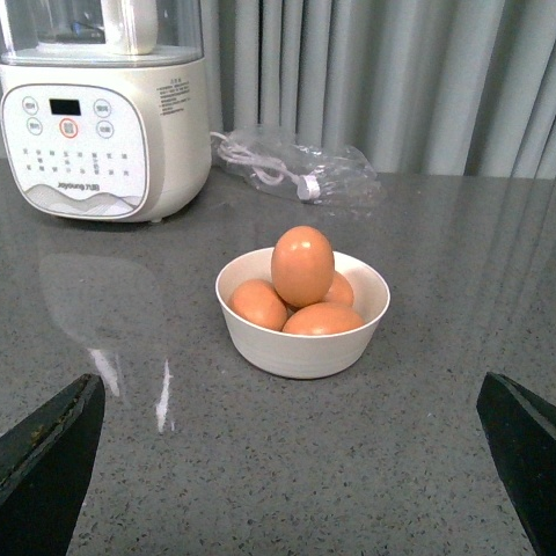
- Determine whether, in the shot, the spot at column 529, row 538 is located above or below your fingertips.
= below
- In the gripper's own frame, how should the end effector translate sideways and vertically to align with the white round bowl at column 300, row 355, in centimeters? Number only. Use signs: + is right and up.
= [2.5, -10.9]
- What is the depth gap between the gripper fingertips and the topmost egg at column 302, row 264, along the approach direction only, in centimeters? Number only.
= 18.6
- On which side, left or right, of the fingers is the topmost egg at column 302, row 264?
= right
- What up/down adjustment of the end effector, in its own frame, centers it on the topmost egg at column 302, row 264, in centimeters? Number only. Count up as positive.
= -6.7
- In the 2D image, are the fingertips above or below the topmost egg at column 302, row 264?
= below
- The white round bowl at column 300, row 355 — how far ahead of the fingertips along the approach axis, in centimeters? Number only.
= 14.7
